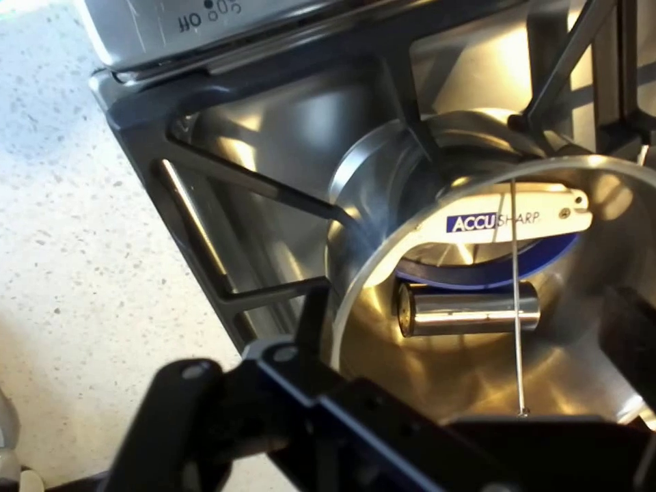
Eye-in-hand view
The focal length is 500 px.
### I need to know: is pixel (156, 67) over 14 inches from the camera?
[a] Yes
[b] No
b

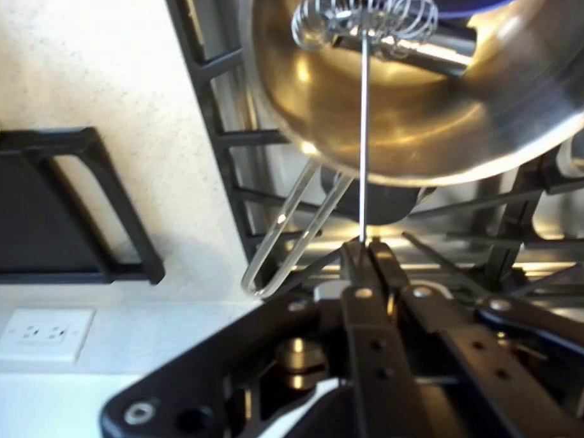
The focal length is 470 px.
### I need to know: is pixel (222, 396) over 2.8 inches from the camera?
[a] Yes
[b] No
a

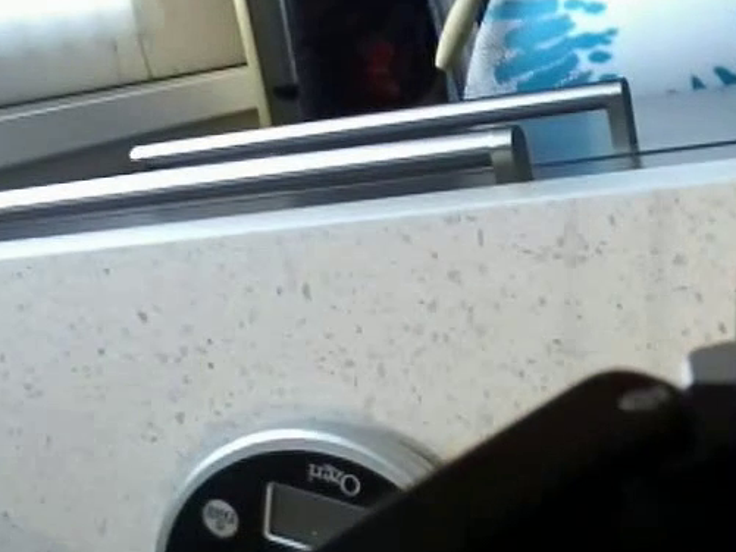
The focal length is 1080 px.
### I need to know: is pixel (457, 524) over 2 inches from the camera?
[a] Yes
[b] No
a

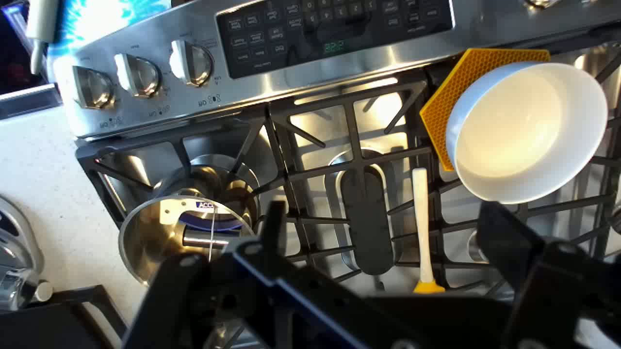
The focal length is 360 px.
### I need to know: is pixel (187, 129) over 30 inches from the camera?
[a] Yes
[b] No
b

